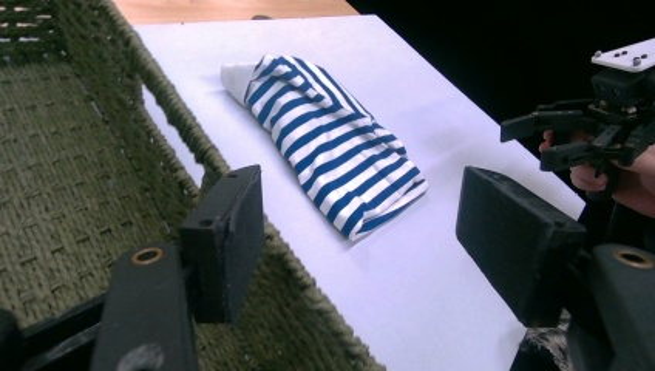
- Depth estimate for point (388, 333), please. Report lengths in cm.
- 26.7 cm.
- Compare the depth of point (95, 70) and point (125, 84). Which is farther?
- Point (95, 70).
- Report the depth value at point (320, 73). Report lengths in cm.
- 37.6 cm.
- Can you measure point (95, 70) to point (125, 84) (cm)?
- 6.8 cm.
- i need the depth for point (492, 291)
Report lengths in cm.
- 33.7 cm.
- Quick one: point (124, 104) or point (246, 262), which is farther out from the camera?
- Point (124, 104).
